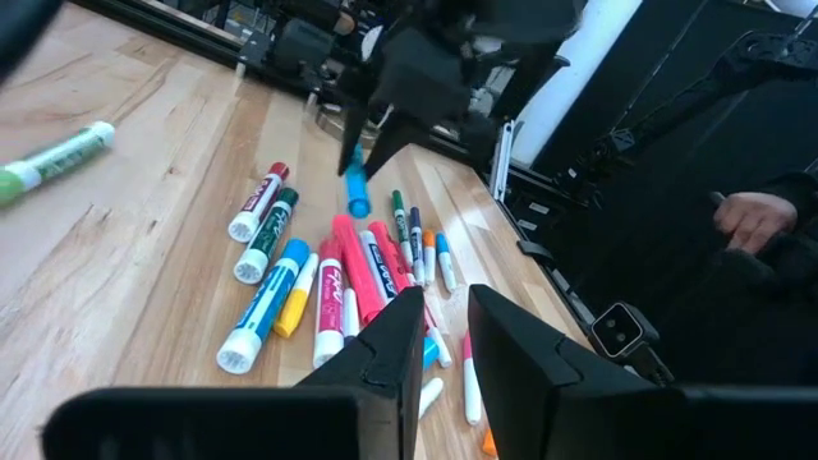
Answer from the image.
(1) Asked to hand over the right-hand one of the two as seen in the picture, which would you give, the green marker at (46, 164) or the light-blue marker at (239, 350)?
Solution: the light-blue marker
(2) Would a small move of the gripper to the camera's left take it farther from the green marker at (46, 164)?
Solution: no
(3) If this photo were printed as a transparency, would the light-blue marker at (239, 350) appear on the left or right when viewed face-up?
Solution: left
